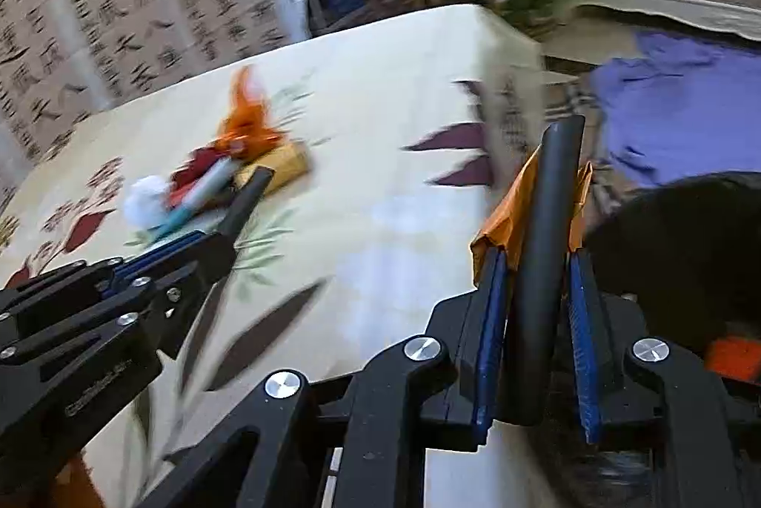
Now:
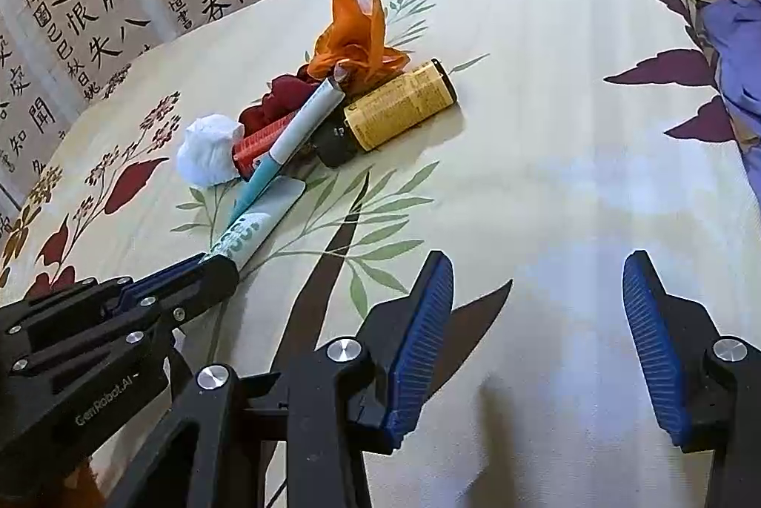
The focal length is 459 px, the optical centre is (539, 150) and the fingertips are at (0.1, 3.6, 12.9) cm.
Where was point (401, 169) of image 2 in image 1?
[274, 212]
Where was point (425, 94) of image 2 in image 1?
[293, 162]
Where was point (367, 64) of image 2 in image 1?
[256, 140]
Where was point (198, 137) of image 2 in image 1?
[140, 192]
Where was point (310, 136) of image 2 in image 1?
[215, 192]
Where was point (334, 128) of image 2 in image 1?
[230, 187]
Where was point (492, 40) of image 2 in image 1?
[345, 119]
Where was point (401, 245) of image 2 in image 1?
[272, 258]
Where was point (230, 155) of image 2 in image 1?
[162, 205]
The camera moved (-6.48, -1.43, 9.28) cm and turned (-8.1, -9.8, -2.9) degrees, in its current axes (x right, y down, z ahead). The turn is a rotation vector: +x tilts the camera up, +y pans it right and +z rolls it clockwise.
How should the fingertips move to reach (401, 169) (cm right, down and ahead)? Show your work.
In image 1: (274, 212)
Lens distortion: too large to triangulate
Depth by eye ≈ 19.5 cm
Right of the camera = (x - centre x) · depth / focal length = (401 - 539) · 19.5 / 459 = -5.9 cm
Down from the camera = (y - centre y) · depth / focal length = (169 - 150) · 19.5 / 459 = 0.8 cm
From the fingertips = (right, down, depth) - fingertips = (-5.9, 0.8, 19.5) - (0.1, 3.6, 12.9) = (-6.0, -2.8, 6.6) cm
Would the fingertips close on that exact spot? no
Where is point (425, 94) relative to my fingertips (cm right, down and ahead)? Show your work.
In image 1: (293, 162)
Lens distortion: too large to triangulate
Depth by eye ≈ 20.2 cm
Right of the camera = (x - centre x) · depth / focal length = (425 - 539) · 20.2 / 459 = -5.0 cm
Down from the camera = (y - centre y) · depth / focal length = (94 - 150) · 20.2 / 459 = -2.5 cm
From the fingertips = (right, down, depth) - fingertips = (-5.0, -2.5, 20.2) - (0.1, 3.6, 12.9) = (-5.1, -6.1, 7.3) cm
Would the fingertips close on that exact spot? no
